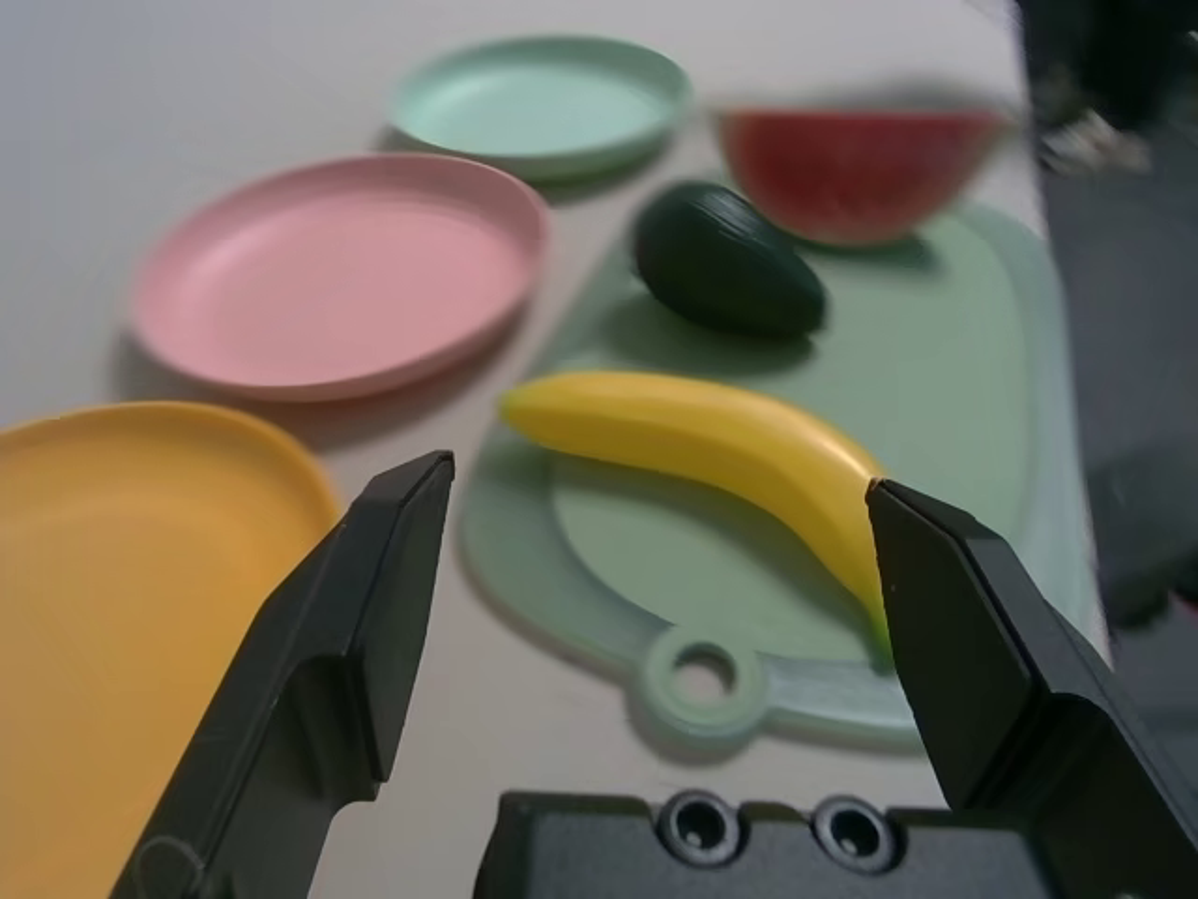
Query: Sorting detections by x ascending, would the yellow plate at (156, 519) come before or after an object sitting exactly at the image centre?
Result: before
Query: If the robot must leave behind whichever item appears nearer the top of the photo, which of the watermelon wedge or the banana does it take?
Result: the banana
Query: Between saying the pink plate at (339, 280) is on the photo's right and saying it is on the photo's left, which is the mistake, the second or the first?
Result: the first
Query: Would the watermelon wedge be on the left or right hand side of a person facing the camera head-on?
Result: left
